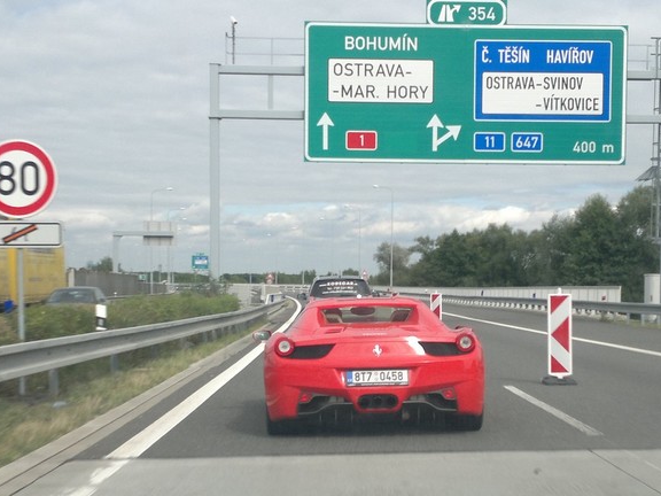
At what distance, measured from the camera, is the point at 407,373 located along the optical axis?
24.2 ft

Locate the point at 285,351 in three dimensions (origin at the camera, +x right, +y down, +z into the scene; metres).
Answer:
(-0.39, 0.89, 7.60)

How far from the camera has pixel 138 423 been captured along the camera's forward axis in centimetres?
885

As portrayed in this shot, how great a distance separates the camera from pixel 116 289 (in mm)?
61163

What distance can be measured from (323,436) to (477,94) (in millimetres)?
15703

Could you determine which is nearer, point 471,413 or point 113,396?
point 471,413

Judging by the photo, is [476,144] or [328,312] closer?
[328,312]

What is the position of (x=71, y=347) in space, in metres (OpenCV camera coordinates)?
(-3.03, 1.16, 10.39)

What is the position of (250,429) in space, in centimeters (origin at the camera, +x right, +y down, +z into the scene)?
(-76, 173, 842)

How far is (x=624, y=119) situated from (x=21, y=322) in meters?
17.5

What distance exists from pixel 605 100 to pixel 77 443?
717 inches

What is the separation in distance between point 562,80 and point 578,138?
1.50 meters

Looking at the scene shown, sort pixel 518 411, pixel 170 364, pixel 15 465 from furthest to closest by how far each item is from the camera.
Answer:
pixel 170 364, pixel 518 411, pixel 15 465

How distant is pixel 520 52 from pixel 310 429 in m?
16.0

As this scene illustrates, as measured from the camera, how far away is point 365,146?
22.2 metres

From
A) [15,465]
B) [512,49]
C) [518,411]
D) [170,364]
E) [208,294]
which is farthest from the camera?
[208,294]

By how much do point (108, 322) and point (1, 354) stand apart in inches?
226

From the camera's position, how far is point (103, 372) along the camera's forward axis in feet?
42.1

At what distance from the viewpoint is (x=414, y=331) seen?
7.87m

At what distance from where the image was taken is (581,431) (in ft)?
26.2

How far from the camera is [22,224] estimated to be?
9845 millimetres

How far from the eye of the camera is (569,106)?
22.3 meters
